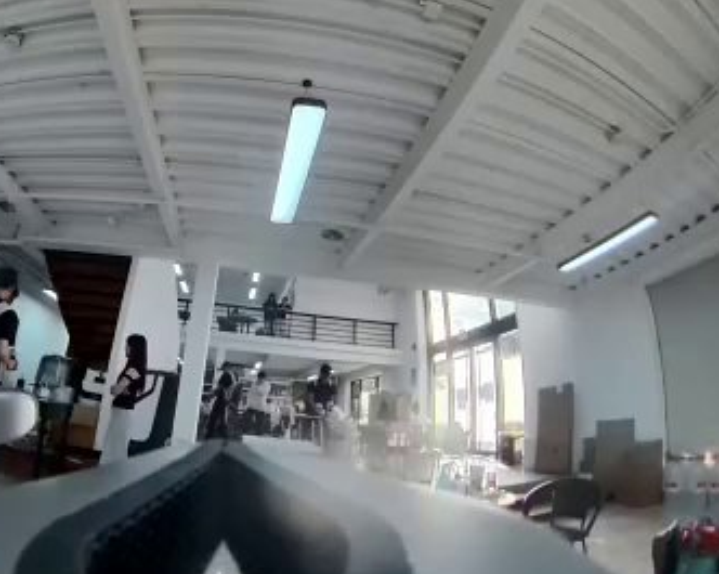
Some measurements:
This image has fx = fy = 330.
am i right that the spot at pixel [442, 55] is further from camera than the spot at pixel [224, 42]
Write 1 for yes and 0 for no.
1

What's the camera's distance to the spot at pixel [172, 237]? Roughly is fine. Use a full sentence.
The distance between the camera and the spot at pixel [172, 237] comes out to 2.9 meters.

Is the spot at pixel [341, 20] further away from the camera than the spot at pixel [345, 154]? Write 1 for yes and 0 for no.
0

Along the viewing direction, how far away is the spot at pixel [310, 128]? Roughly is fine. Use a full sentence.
Measured from the camera, the spot at pixel [310, 128] is 1.7 meters away.

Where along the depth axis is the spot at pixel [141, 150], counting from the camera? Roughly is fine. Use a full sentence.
The spot at pixel [141, 150] has a depth from the camera of 1.8 meters.

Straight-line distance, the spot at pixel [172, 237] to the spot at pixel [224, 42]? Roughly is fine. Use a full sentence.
Taking depth into account, the spot at pixel [172, 237] and the spot at pixel [224, 42] are 2.1 meters apart.

